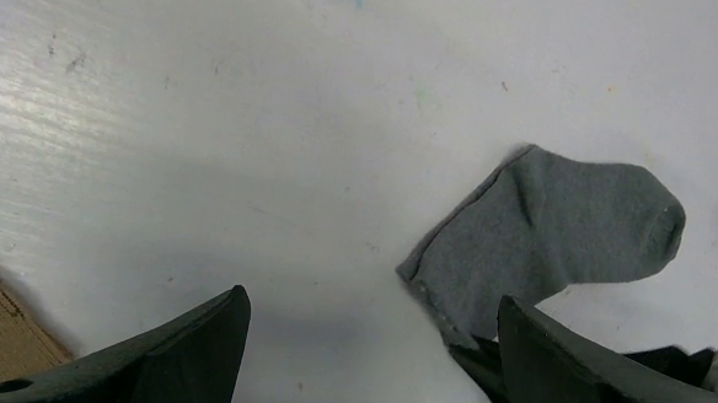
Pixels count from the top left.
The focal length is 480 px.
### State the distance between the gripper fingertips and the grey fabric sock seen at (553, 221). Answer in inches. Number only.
8.3

